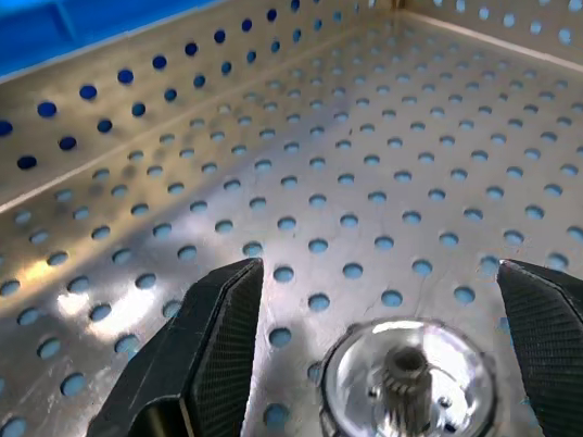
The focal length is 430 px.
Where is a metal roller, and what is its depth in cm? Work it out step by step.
Position in the image: (407, 387)
Edges: (321, 404), (496, 404)
Size in pixels = 496 - 321 = 175 px
Physical size ≈ 3.2 cm
Depth = focal length · physical size / size in pixels = 430 · 3.2 / 175 = 7.9 cm
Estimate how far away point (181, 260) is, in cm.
14.1
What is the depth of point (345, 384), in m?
0.083
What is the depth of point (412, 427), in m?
0.073
